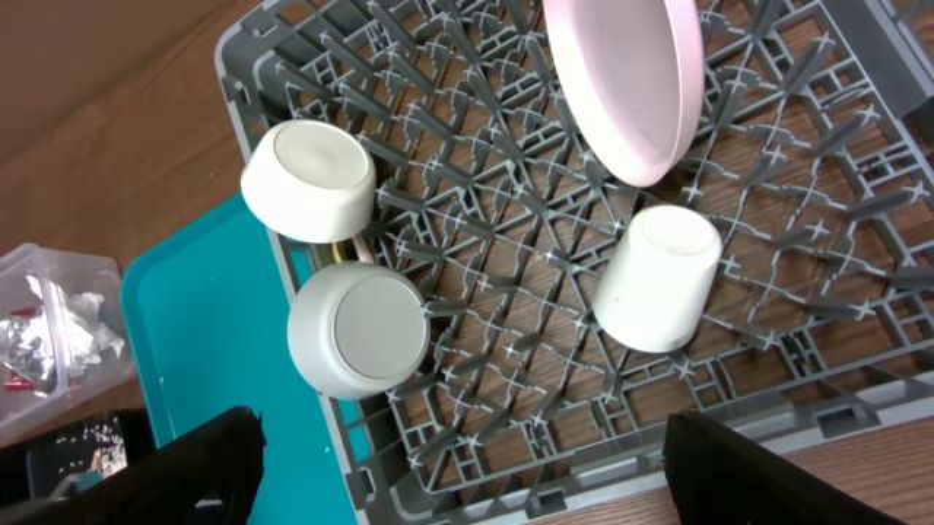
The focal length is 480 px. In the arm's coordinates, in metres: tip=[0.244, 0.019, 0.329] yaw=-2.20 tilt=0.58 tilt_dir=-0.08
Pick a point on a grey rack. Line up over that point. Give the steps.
Grey rack: pixel (514, 438)
Spot straight below the gripper: (587, 322)
Error right in the image ≈ -0.062 m
Error up in the image ≈ -0.102 m
Image right, in the arm's axes = (cos(yaw), sin(yaw)) = (cos(-2.20), sin(-2.20)) = (-0.589, -0.808)
Image up, in the arm's axes = (-sin(yaw), cos(yaw)) = (0.808, -0.589)
Move = error right · image right + error up · image up = -0.062 · (-0.589, -0.808) + (-0.102) · (0.808, -0.589) = (-0.046, 0.110) m
Target = tip + move = (0.244, 0.019) + (-0.046, 0.110) = (0.198, 0.129) m
Length of the move = √((-0.046)² + 0.110²) = 0.119 m
Lined up to begin with (within 0.02 m)? 0.119 ≥ 0.02, so no
